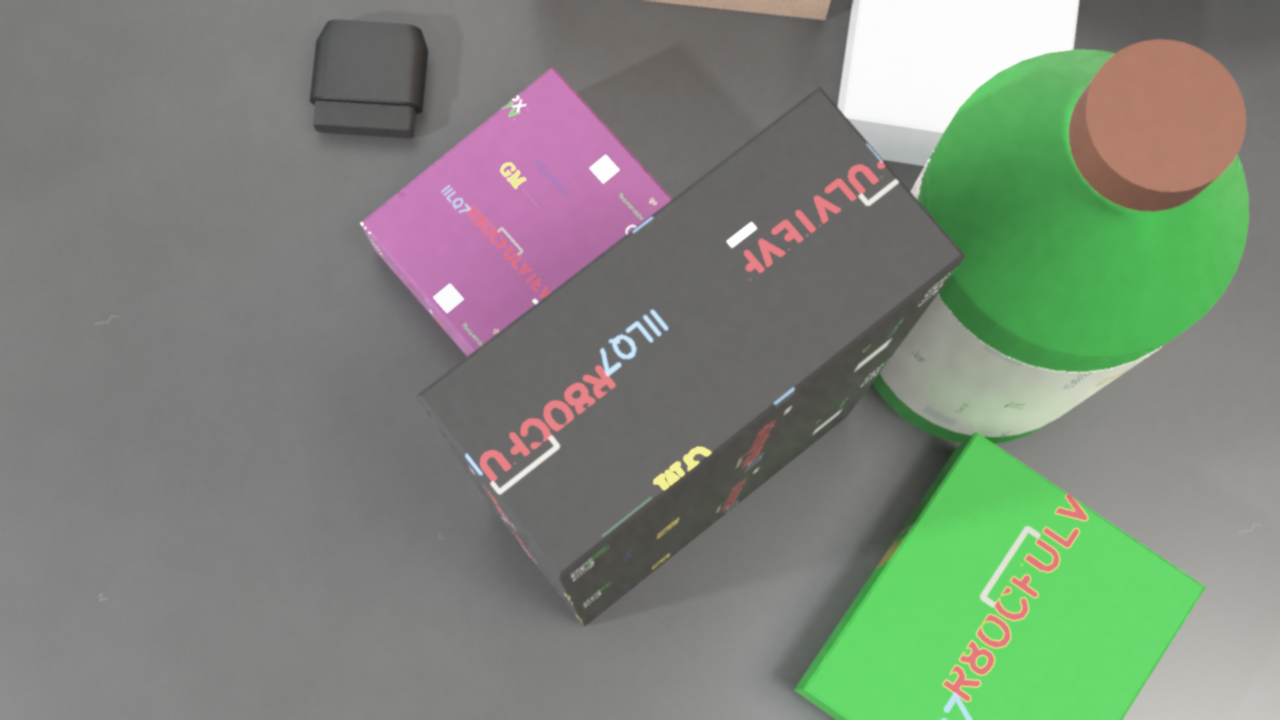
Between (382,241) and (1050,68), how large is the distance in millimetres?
191

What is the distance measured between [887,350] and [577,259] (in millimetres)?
117

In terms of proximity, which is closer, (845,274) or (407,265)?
(845,274)

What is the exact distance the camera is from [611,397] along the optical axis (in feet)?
1.03

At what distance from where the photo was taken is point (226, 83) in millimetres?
513

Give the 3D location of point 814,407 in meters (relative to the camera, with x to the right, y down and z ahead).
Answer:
(0.038, 0.010, 0.378)

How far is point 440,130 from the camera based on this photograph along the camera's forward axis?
0.51 meters

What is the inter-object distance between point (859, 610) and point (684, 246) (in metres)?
0.17

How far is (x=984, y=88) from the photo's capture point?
37.9 cm

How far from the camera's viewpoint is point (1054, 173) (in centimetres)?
34.5

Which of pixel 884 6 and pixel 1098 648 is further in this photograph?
pixel 884 6

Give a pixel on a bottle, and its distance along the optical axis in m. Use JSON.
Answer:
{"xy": [1072, 233], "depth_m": 0.347}

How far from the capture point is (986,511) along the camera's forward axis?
18.12 inches

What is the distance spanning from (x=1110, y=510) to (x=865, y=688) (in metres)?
0.09

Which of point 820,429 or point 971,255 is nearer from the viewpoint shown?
point 971,255

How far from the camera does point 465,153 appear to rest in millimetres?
478

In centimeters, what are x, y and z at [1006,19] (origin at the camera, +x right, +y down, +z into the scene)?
(10.3, -9.6, 48.5)

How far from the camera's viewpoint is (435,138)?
1.672ft
